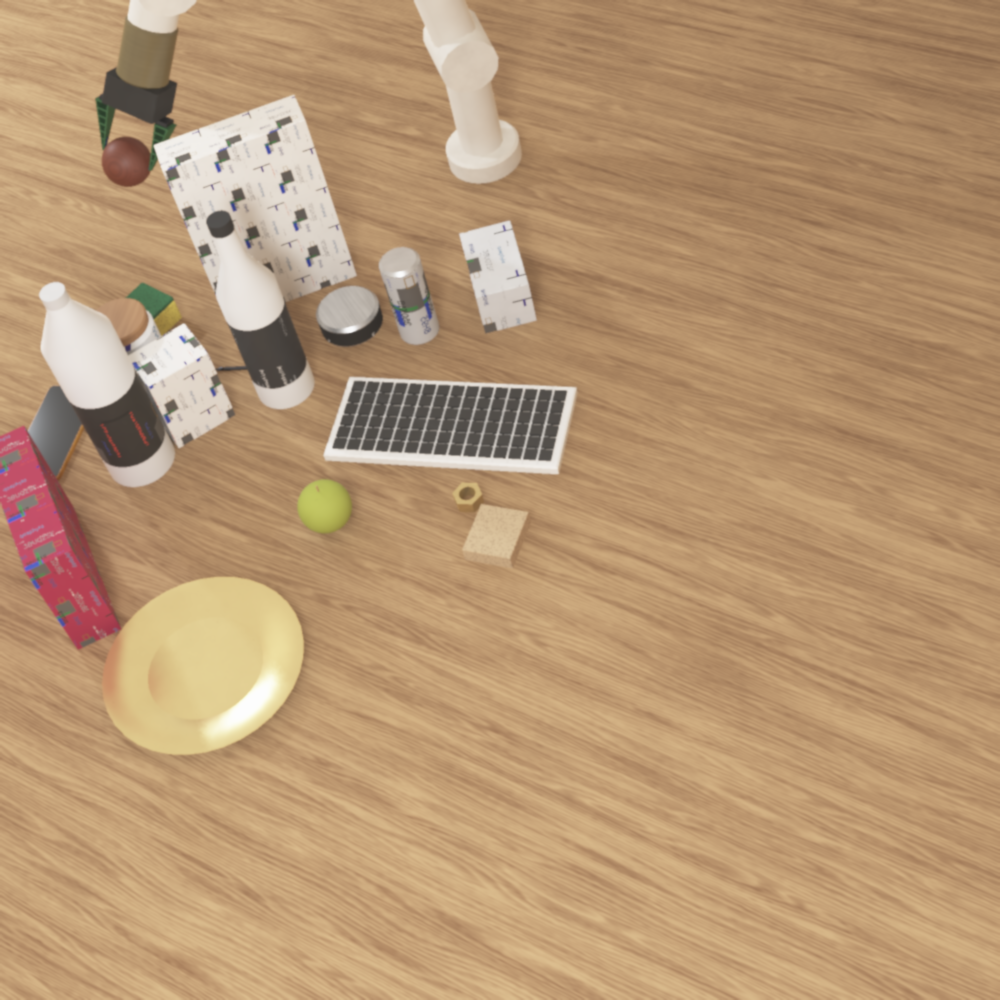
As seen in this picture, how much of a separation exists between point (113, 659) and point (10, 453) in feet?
0.897

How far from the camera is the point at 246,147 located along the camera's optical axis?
2.124m

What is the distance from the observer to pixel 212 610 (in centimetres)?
202.4

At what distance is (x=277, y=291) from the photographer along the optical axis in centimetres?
209.0

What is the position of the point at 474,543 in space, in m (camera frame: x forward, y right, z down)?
(2.000, -0.030, 0.051)

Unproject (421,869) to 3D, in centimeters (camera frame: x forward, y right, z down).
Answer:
(178.1, -8.2, 38.6)

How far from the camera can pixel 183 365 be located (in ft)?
6.950

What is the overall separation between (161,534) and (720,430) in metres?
0.701

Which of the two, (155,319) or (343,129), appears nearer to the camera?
(155,319)

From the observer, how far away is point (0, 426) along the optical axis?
89.75 inches

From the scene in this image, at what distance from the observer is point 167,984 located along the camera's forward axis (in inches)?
68.95

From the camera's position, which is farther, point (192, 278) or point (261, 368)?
point (192, 278)

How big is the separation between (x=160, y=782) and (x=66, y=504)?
1.299 feet

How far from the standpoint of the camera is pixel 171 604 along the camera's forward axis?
6.671 feet

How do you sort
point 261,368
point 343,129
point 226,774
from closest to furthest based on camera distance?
point 226,774 → point 261,368 → point 343,129

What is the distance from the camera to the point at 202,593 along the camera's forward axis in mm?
2036

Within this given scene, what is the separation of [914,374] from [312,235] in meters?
0.801

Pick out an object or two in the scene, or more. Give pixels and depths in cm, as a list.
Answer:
- box [496, 536]: 200.1 cm
